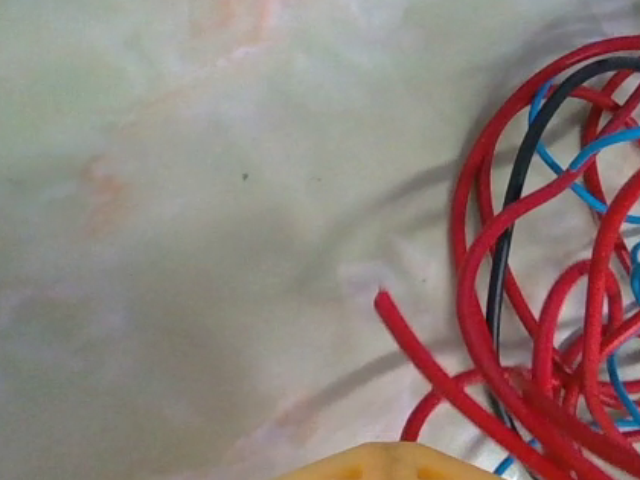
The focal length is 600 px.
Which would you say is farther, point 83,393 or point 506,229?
point 506,229

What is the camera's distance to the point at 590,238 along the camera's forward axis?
145 millimetres

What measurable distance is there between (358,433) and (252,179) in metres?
0.057

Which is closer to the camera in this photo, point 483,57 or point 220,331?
point 220,331

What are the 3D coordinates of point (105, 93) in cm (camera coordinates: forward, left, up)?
(11.9, 4.0, 2.8)

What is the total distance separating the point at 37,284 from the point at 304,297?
0.049m

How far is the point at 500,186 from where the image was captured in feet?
0.459

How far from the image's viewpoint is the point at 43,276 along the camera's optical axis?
0.367 feet

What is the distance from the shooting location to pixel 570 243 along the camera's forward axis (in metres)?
0.144

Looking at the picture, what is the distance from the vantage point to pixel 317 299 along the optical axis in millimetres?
125

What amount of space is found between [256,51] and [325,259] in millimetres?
46

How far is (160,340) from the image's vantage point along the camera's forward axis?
4.55 inches

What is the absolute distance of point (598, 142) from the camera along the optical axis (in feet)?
0.418

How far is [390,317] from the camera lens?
4.98 inches

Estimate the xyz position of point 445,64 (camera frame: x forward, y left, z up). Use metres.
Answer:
(0.140, -0.030, 0.041)

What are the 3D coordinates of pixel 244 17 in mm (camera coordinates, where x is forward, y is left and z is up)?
(128, 15, 47)

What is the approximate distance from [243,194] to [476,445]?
75 millimetres

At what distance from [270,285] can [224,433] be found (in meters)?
0.030

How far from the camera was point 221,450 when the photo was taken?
116 millimetres

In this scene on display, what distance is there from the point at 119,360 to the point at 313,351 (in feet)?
0.120
